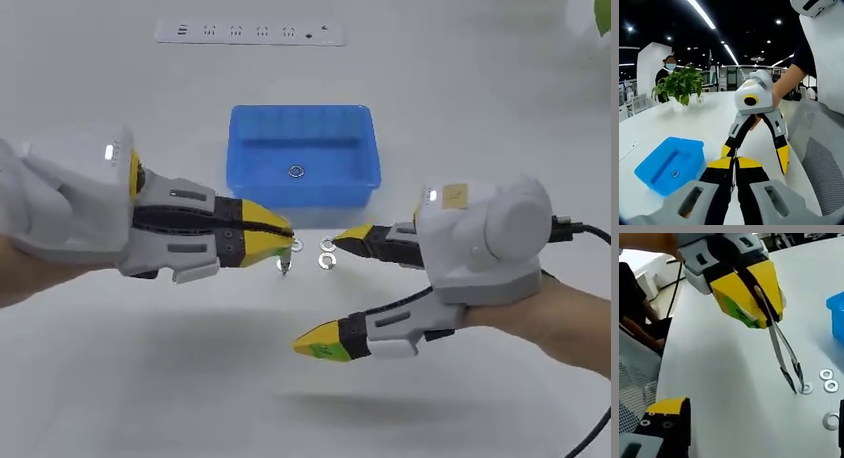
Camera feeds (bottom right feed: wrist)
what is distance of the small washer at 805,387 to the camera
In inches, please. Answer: That's 6.4 in.
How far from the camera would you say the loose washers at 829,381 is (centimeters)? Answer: 15.5 cm.
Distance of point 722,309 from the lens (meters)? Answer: It's 0.131 m away.
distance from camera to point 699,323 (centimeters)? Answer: 35.5 cm from the camera.
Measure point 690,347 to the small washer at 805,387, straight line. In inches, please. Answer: They're about 8.0 in apart.
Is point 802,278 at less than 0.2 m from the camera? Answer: nope
